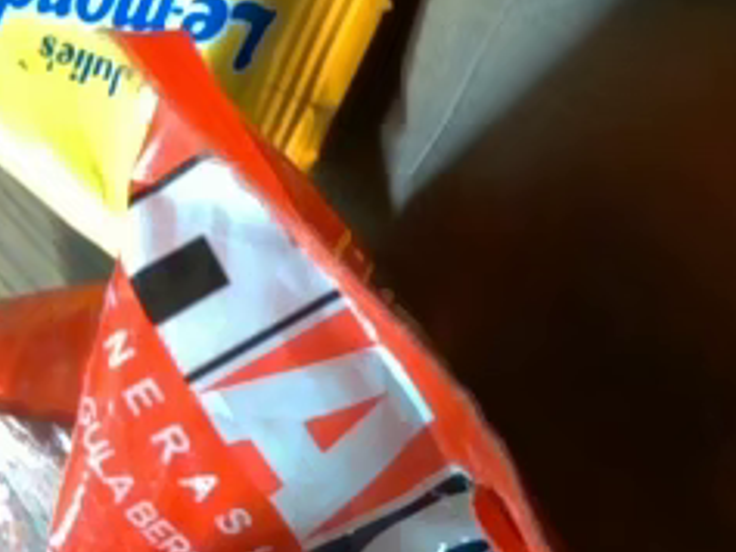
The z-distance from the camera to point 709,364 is 10.9 centimeters.
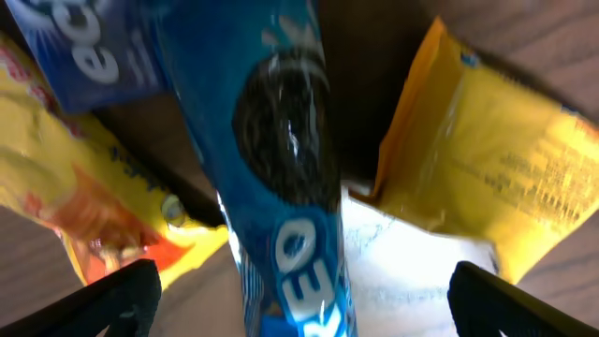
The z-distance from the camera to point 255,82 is 6.9 centimeters.
